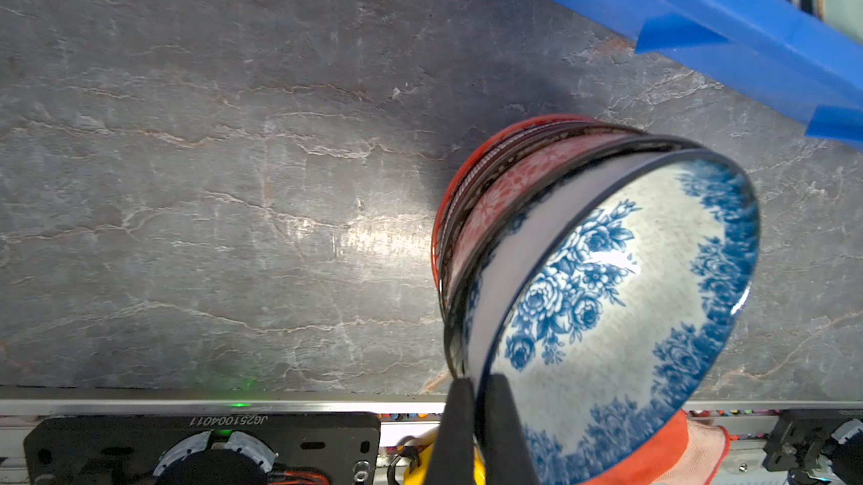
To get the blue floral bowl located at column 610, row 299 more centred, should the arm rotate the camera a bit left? no
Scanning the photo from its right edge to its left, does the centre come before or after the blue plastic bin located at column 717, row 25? after
